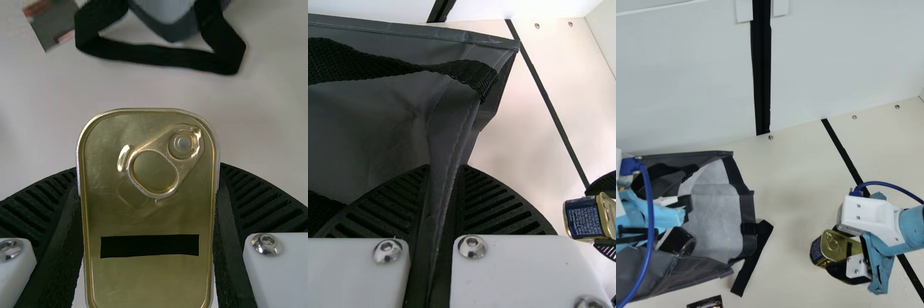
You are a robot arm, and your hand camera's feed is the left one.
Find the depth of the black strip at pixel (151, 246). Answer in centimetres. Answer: Depth: 9.9 cm.
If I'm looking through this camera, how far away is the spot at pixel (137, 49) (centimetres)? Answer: Estimated at 27.1 cm.
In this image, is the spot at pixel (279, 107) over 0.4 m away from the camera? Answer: No
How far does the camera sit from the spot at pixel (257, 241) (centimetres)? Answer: It's about 6.2 cm away.
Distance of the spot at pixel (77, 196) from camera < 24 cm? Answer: Yes
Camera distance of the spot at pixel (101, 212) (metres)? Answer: Looks like 0.098 m.
